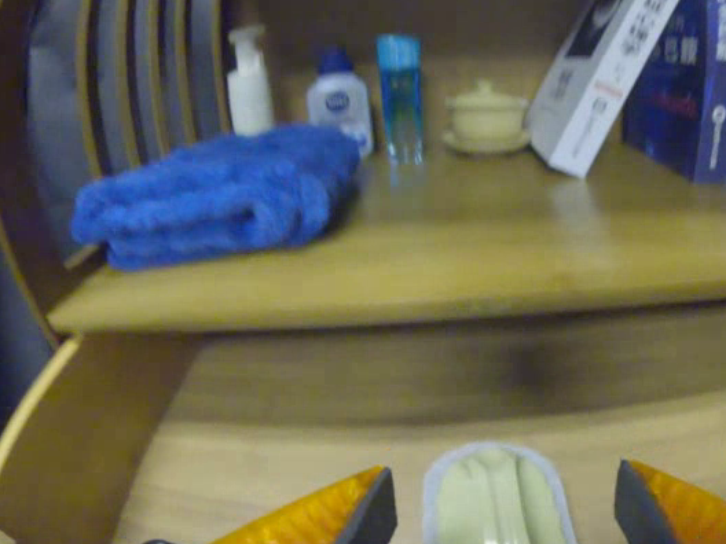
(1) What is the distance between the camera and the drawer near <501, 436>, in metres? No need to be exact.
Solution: 0.24 m
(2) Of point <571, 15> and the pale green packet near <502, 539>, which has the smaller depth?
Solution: the pale green packet near <502, 539>
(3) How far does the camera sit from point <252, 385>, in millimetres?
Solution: 337 mm
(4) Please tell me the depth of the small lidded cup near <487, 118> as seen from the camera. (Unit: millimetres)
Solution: 366 mm
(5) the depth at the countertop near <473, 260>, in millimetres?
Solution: 218 mm
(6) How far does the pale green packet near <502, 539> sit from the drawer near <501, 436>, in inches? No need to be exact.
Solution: 3 in
